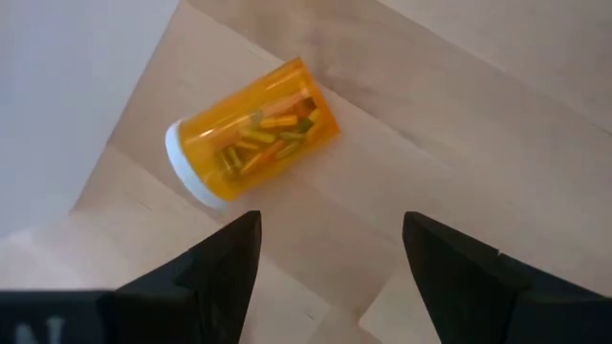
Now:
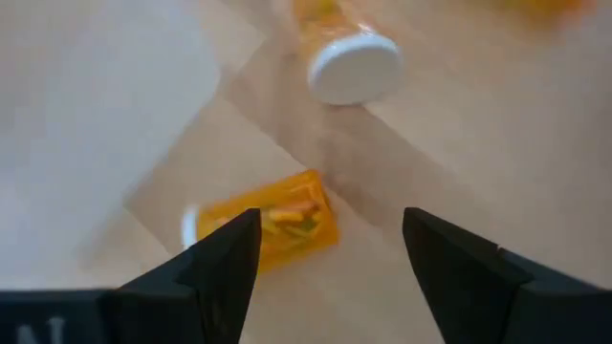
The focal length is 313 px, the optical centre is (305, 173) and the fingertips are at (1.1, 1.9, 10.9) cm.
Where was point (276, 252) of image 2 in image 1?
[271, 161]
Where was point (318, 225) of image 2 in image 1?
[315, 124]
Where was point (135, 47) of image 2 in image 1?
out of view
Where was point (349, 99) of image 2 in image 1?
out of view
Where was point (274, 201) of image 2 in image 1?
[263, 104]
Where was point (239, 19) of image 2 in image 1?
out of view
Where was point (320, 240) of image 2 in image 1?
[318, 138]
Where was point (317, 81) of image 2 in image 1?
out of view
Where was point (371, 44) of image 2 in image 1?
out of view
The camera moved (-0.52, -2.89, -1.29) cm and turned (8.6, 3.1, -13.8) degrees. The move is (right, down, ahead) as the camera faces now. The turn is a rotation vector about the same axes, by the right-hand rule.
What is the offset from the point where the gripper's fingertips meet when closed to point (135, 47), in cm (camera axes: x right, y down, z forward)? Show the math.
Match in image 1: out of view, so can't triangulate
Depth by eye ≈ 20.1 cm
Right of the camera = (x - centre x) * depth / focal length = (135 - 305) * 20.1 / 313 = -10.9 cm
Down from the camera = (y - centre y) * depth / focal length = (47 - 173) * 20.1 / 313 = -8.1 cm
From the fingertips = (right, down, depth) - fingertips = (-10.9, -8.1, 20.1) - (1.1, 1.9, 10.9) = (-12.0, -10.0, 9.2) cm
Is that point where the fingertips would close? no
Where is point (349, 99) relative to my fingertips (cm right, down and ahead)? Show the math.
Match in image 1: out of view, so can't triangulate
Depth by eye ≈ 16.8 cm
Right of the camera = (x - centre x) * depth / focal length = (349 - 305) * 16.8 / 313 = 2.4 cm
Down from the camera = (y - centre y) * depth / focal length = (99 - 173) * 16.8 / 313 = -4.0 cm
From the fingertips = (right, down, depth) - fingertips = (2.4, -4.0, 16.8) - (1.1, 1.9, 10.9) = (1.3, -5.9, 5.9) cm
Is that point where the fingertips would close? no
